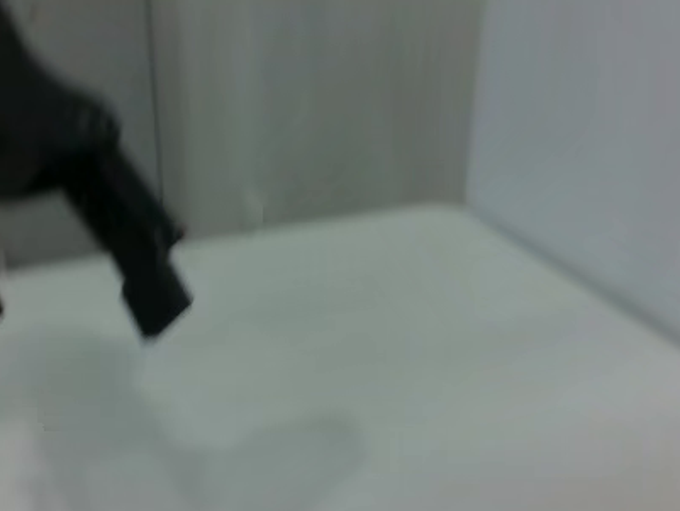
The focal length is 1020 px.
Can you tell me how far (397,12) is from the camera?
1.039 metres

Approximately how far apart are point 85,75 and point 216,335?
1138 mm

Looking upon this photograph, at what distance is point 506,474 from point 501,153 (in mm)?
332

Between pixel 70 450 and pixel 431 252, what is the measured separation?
0.330 metres

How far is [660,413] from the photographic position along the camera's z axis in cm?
57.1

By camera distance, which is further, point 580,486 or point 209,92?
point 209,92

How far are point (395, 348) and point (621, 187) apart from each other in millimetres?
186

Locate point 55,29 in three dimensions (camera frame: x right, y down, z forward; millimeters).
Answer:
(-445, -352, 1605)

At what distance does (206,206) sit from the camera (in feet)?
5.409

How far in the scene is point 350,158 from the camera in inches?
46.63

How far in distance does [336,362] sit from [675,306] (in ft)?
0.711

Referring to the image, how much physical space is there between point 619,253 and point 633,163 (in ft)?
0.201

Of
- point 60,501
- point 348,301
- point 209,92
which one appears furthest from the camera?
point 209,92

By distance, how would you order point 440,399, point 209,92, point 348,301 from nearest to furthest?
point 440,399 < point 348,301 < point 209,92

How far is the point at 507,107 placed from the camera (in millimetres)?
767

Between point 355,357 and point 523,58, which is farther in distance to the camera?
point 523,58

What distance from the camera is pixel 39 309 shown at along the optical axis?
639 millimetres

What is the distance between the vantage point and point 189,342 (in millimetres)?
614

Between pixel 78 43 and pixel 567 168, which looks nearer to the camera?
pixel 567 168

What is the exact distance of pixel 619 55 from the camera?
65.9 centimetres

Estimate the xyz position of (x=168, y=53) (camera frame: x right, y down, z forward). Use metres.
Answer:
(-0.276, -0.325, 1.660)

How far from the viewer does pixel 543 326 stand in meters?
0.654

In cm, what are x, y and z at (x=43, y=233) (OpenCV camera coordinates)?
(-50.3, -3.8, 172.0)
